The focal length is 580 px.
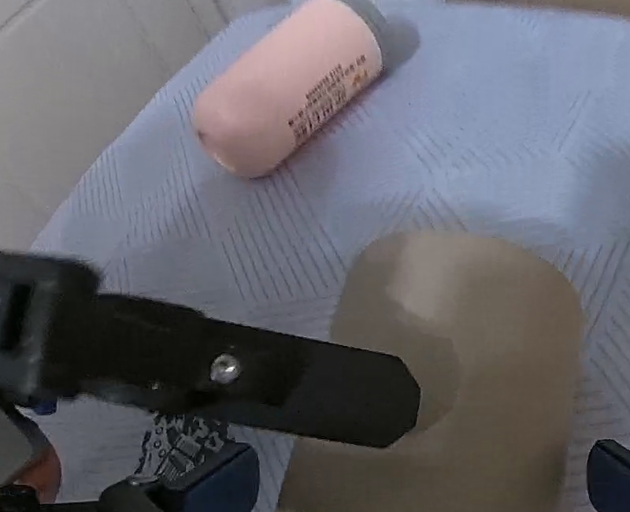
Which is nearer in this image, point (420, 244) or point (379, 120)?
point (420, 244)

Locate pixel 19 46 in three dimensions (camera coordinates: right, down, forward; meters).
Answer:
(-0.644, -0.451, 1.087)

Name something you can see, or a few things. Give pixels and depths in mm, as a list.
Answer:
- pink bottle [292,83]: 293 mm
- pale grey patterned cloth [548,102]: 273 mm

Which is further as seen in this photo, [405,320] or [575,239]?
[575,239]

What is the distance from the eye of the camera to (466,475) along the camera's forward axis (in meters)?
0.10

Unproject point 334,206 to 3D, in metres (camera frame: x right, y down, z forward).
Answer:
(0.009, -0.024, 0.287)

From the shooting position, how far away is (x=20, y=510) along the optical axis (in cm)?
7.4

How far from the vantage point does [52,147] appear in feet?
4.00

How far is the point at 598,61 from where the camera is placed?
0.920 ft

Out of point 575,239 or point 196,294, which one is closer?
point 575,239

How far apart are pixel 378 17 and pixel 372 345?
238mm

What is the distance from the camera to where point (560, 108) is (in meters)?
0.27

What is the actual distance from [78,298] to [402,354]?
0.07 meters

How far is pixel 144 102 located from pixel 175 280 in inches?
47.04

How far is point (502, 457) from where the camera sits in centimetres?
10.7

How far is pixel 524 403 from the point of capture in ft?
0.37

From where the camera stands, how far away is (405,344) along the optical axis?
0.400 ft

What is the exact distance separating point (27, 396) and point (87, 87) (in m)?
1.33
